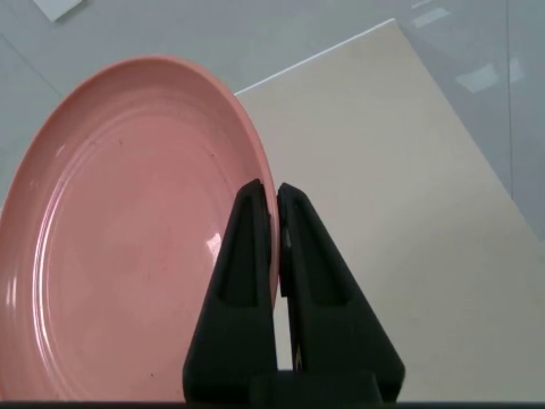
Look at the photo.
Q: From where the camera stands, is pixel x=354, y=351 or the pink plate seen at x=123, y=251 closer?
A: Pixel x=354, y=351.
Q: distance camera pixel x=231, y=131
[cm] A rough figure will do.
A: About 13 cm.
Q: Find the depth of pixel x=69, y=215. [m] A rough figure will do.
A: About 0.18 m.
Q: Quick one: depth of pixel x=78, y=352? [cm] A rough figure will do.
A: About 16 cm.
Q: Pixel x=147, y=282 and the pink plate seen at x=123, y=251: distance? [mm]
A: About 20 mm.
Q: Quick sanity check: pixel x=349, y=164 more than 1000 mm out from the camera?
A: No.
